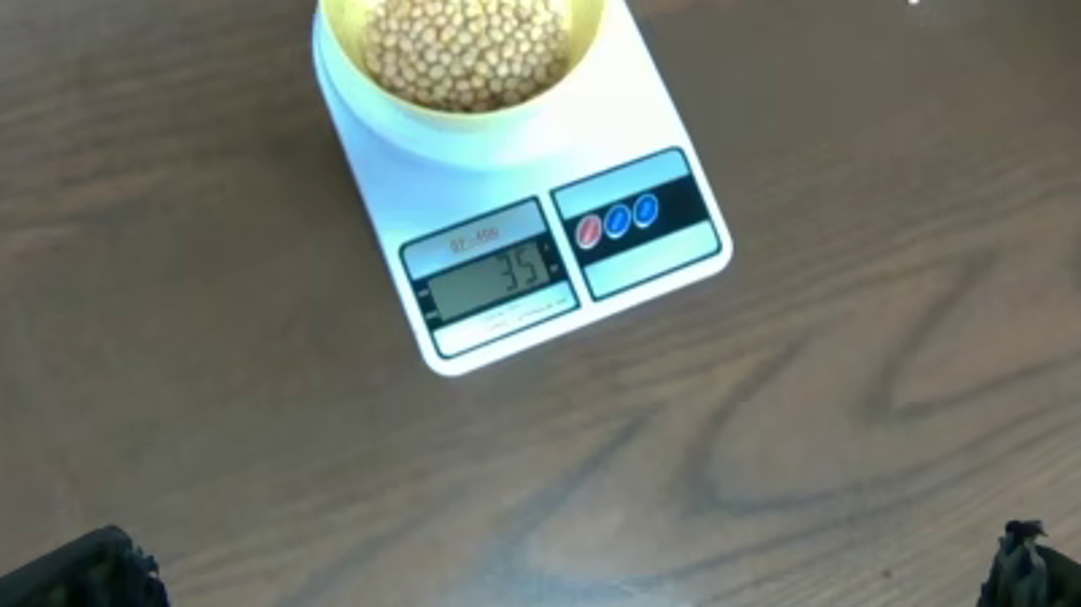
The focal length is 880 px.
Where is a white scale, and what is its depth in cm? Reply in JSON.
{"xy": [551, 233], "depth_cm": 40.0}
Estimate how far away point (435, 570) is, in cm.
37.5
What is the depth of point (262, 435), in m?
0.381
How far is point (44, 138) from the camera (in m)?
0.404
